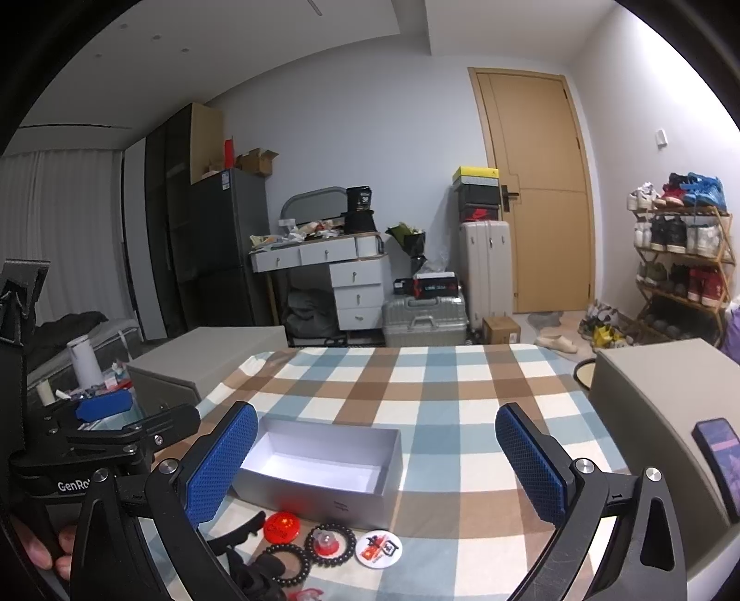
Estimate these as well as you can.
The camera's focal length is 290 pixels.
Q: the depth at pixel 421,217? [metres] Reply in plain English.
A: Looking through the camera, pixel 421,217 is about 2.07 m away.
Q: So how far is pixel 183,198 from pixel 363,325? [metres] Reply in plain English.
A: Pixel 183,198 and pixel 363,325 sit about 1.97 m from each other.
Q: Compute the depth of pixel 363,325 in camera coordinates. [metres] Reply in plain English.
A: In this image, the depth of pixel 363,325 is roughly 1.94 m.
Q: Taking pixel 339,523 as the reference, how far behind it is pixel 304,308 in depth? [metres] Reply in plain English.
A: Relative to the camera, pixel 304,308 is deeper than pixel 339,523 by 1.90 m.
Q: Report the depth value at pixel 324,544. [metres] Reply in plain English.
A: The depth of pixel 324,544 is 0.20 m.
